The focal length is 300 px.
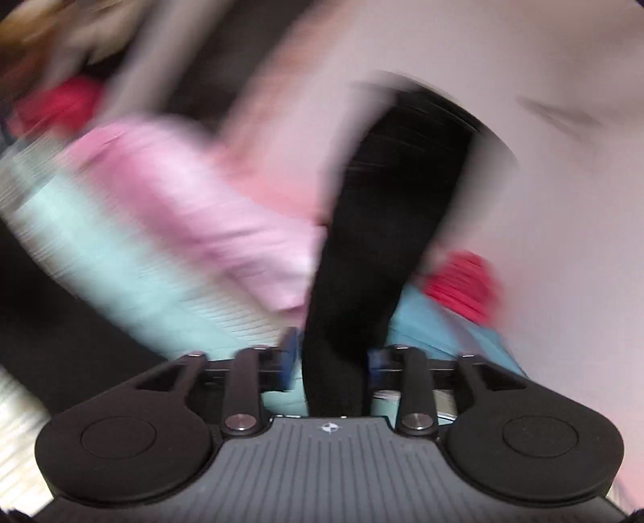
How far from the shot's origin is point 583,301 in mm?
848

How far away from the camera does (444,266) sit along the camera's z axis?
128.6 centimetres

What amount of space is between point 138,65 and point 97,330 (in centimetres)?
206.6

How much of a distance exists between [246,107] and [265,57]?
22.11 inches

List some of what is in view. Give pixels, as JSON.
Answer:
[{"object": "pants", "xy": [386, 225]}]

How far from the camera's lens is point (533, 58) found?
1.06m

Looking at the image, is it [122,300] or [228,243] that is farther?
[228,243]

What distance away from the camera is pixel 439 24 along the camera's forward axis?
44.68 inches

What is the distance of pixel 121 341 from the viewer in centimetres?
19.2

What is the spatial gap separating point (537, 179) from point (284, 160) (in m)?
1.26

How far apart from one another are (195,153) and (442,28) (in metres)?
1.36

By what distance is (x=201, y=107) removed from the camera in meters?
1.70

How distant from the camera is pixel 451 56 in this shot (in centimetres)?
116.7

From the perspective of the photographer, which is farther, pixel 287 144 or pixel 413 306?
pixel 287 144

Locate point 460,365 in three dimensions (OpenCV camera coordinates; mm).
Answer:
(39, 31, 81)

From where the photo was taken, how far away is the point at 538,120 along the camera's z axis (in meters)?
1.13

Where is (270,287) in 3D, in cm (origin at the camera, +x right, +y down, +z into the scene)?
(-15.7, 6.5, 79.3)
